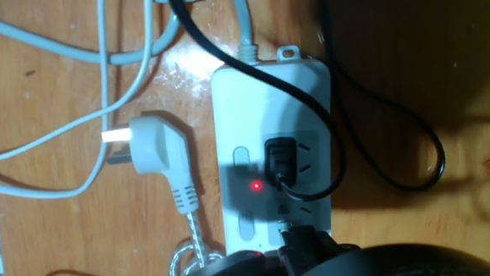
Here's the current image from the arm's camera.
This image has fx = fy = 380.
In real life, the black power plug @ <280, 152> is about 3.2 cm long.
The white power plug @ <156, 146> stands 3.5 cm high.
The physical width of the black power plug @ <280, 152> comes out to 1.8 cm.
